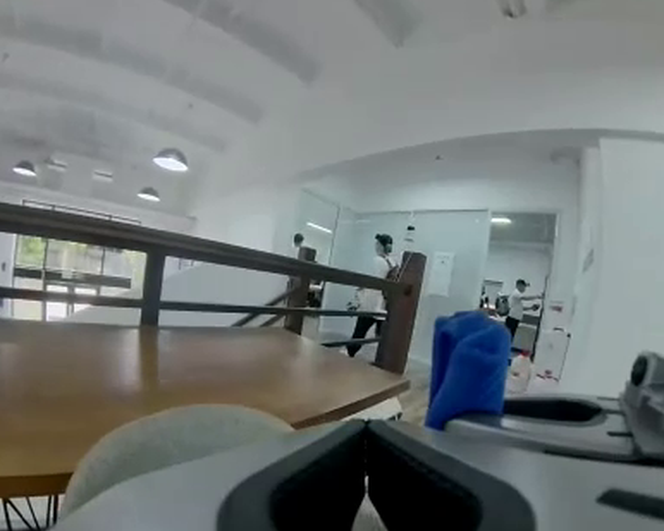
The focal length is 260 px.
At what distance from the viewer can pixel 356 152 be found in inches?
96.39

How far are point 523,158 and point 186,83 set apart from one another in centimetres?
497.3

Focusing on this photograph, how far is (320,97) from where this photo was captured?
10.386ft

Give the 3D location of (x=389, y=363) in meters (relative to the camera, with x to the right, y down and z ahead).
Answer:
(0.433, 0.743, 1.843)

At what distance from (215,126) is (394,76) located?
11.411 ft

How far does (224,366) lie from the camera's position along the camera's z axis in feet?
1.68

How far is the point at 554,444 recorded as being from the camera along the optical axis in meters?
0.07

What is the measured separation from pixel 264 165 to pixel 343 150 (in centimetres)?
171.7

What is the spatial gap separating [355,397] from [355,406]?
0.02 m

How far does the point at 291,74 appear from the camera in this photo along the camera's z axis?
321.1 cm

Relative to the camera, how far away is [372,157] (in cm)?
234.9

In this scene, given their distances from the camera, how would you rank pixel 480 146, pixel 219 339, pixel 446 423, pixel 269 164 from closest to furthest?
1. pixel 446 423
2. pixel 219 339
3. pixel 480 146
4. pixel 269 164

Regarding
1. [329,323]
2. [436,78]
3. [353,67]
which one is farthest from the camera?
[329,323]

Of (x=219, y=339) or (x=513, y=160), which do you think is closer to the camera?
(x=219, y=339)

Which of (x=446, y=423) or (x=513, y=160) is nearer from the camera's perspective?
(x=446, y=423)

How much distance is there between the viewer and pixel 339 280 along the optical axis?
1318mm

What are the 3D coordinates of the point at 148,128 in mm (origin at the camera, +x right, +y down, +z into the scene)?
(-3480, -2665, 4241)

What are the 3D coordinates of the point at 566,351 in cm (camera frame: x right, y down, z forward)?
(212.2, 73.4, 173.0)

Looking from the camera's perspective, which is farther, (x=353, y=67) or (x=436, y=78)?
(x=353, y=67)

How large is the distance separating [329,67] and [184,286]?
321.6 centimetres

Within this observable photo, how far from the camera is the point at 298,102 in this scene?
3.55m

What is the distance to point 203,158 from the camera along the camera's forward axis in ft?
17.45

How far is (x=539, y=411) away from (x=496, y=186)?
3944 millimetres
